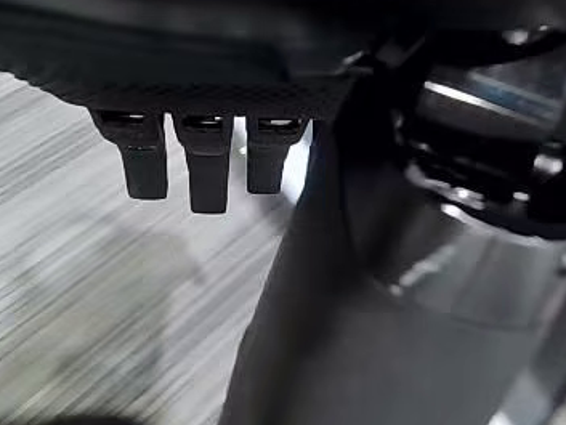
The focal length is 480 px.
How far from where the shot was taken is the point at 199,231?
65.9 cm

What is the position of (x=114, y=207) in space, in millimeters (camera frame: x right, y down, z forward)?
(-216, -6, 621)

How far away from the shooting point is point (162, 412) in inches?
24.06

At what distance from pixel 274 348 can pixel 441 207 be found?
3.7 centimetres

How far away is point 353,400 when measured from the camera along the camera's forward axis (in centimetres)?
7.3

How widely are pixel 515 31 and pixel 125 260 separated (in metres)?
0.609

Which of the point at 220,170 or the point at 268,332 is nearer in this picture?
the point at 268,332

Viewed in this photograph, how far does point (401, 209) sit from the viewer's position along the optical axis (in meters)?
0.063

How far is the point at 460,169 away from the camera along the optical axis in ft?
0.215

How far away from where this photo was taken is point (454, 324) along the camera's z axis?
65mm

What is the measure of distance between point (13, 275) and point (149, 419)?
0.239 m

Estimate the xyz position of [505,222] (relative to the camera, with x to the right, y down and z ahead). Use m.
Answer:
(0.027, 0.001, 0.061)

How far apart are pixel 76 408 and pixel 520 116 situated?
62.9 centimetres

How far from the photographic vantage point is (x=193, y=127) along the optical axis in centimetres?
12.7

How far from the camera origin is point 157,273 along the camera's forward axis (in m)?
0.630

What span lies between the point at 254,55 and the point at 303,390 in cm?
5.0

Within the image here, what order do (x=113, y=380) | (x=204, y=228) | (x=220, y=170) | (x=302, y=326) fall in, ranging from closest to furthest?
(x=302, y=326) < (x=220, y=170) < (x=113, y=380) < (x=204, y=228)

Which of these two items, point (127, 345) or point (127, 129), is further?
point (127, 345)

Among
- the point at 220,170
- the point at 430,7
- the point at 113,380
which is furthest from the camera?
the point at 113,380

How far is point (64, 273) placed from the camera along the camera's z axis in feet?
1.933

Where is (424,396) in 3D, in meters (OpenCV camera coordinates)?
(0.020, 0.026, 0.071)

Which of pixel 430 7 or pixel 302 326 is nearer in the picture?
pixel 430 7

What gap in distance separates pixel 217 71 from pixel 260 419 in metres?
0.058
